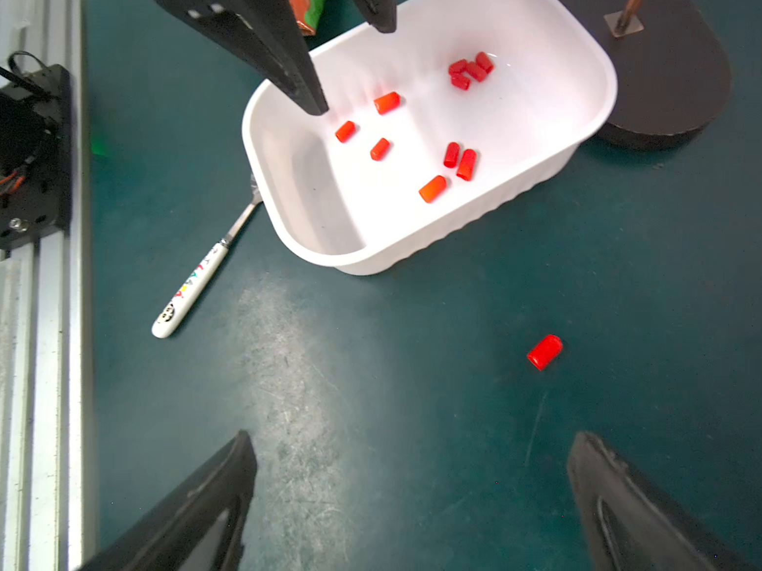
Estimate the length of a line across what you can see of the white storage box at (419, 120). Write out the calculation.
Physical span ≈ 25.3 cm
Edges: (265, 205), (585, 30)
Span in the image = √((585 - 265)² + (205 - 30)²) = 365 px
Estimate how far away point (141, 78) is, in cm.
37.3
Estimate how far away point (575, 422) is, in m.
0.22
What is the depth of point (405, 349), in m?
0.25
